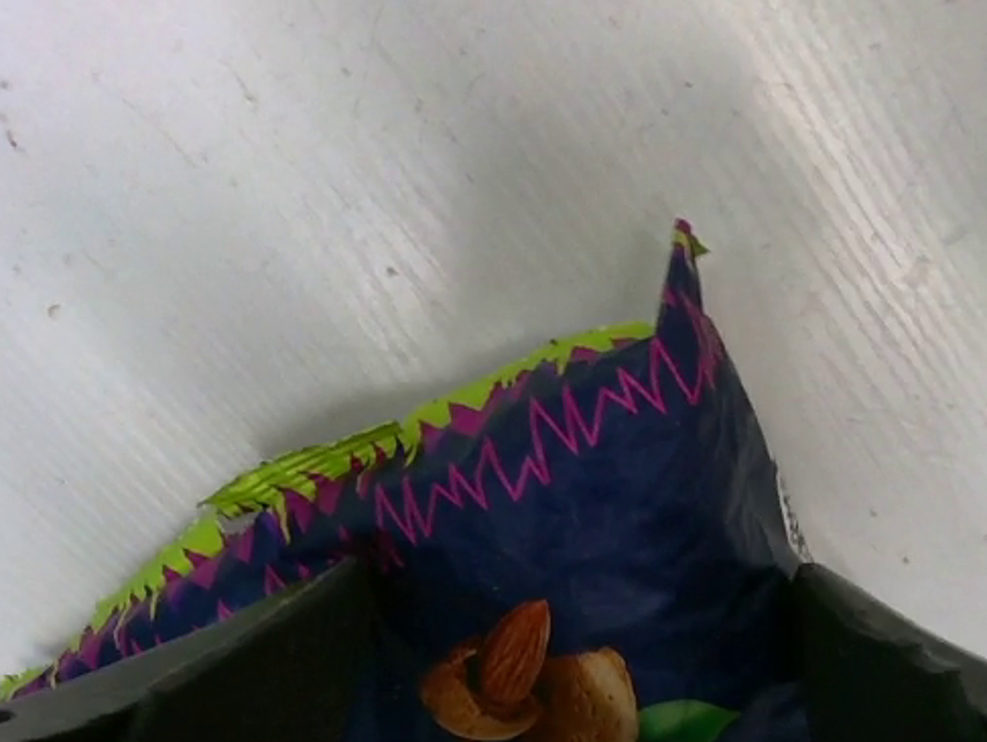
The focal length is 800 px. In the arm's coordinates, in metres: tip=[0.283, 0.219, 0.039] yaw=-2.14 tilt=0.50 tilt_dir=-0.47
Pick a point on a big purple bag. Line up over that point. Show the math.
Big purple bag: at (591, 480)
Spot straight below the gripper: (578, 580)
Gap right in the image: about 0.004 m
Gap up in the image: about 0.027 m
Image right, in the arm's axes = (cos(yaw), sin(yaw)) = (cos(-2.14), sin(-2.14)) = (-0.539, -0.842)
Image up, in the arm's axes = (-sin(yaw), cos(yaw)) = (0.842, -0.539)
Move = gap right * image right + gap up * image up = 0.004 * (-0.539, -0.842) + 0.027 * (0.842, -0.539) = (0.021, -0.018) m
Goal = tip + move = (0.283, 0.219) + (0.021, -0.018) = (0.304, 0.201) m
Distance to move = sqrt(0.021^2 + (-0.018)^2) = 0.028 m
Lined up already (within 0.02 m)? 0.028 >= 0.02, so no
